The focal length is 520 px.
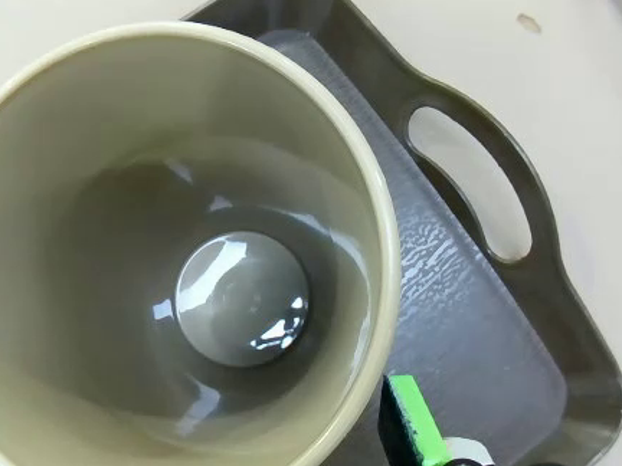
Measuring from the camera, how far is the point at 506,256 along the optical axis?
245 millimetres

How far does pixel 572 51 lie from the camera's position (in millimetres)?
265

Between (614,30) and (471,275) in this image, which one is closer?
(471,275)

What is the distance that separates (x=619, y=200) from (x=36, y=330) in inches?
10.90

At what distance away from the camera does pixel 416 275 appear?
0.241m

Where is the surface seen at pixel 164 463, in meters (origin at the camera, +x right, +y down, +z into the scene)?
(-0.031, 0.050, 0.102)

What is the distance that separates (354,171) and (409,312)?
0.536 ft

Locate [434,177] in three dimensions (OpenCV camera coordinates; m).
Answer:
(0.060, -0.027, 0.249)

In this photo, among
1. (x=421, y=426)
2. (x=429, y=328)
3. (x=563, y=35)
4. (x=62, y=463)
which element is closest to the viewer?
(x=62, y=463)

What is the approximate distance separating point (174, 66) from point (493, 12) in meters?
0.234

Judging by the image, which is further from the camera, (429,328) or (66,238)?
(429,328)

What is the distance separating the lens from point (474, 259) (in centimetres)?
24.3

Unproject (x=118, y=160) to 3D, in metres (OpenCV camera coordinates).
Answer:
(-0.048, -0.018, 0.124)

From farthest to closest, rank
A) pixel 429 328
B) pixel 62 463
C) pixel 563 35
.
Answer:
1. pixel 563 35
2. pixel 429 328
3. pixel 62 463

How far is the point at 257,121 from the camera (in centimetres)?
11.0

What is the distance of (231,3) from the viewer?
24.2 cm

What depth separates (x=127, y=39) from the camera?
8.8cm

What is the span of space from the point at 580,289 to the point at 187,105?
0.221 meters

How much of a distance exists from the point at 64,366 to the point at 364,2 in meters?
0.238

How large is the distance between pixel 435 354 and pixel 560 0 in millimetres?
221

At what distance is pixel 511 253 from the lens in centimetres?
24.6

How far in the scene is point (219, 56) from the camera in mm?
92

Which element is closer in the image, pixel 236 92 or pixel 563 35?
pixel 236 92
